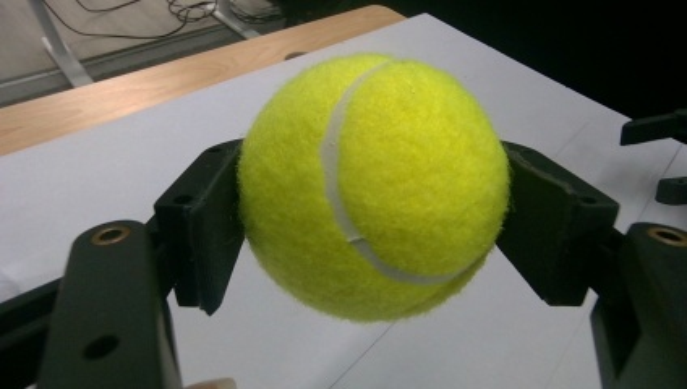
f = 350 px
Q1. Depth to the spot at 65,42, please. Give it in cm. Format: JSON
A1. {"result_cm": 158}

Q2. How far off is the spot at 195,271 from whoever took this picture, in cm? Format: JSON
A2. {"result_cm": 8}

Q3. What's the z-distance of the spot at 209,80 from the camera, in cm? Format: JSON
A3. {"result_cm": 42}

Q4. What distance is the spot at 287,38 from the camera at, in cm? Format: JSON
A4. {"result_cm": 51}

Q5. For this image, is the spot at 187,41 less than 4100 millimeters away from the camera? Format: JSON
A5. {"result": true}

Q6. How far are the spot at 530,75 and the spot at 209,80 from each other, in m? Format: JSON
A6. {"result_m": 0.43}

